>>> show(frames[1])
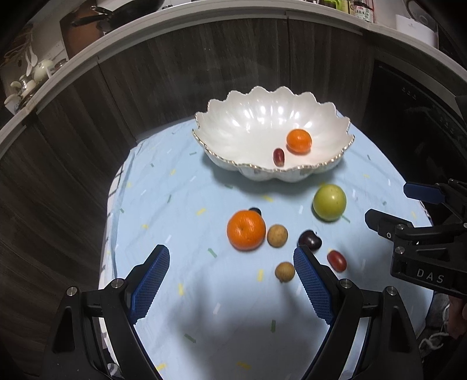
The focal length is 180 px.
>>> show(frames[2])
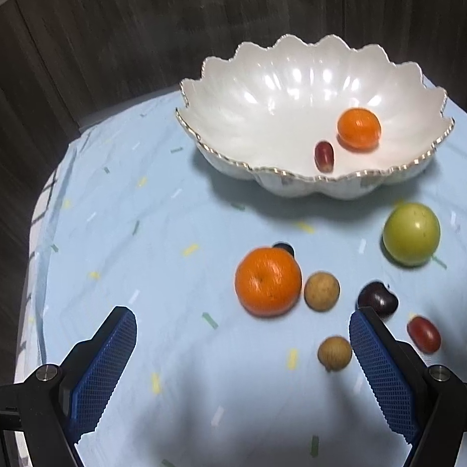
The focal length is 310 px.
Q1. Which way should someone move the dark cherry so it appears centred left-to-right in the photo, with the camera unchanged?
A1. Left

